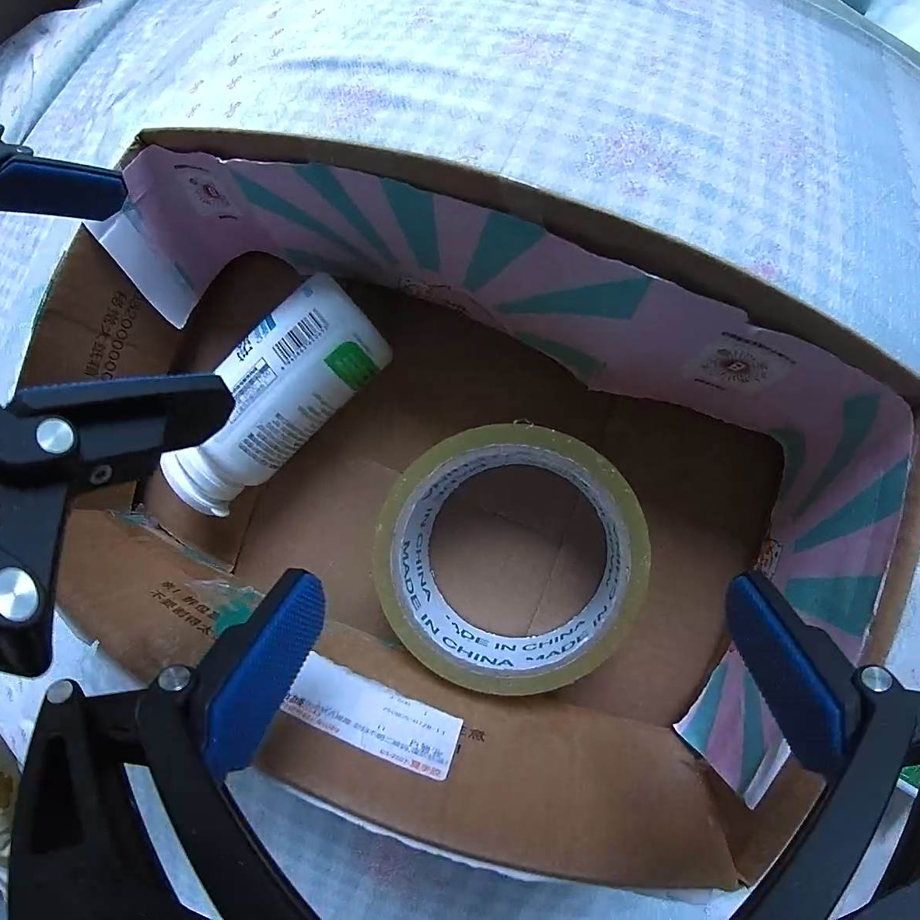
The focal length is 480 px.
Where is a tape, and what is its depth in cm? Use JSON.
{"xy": [474, 658], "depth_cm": 15.6}
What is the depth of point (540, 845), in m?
0.096
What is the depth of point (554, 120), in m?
0.220
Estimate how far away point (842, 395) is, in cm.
12.9
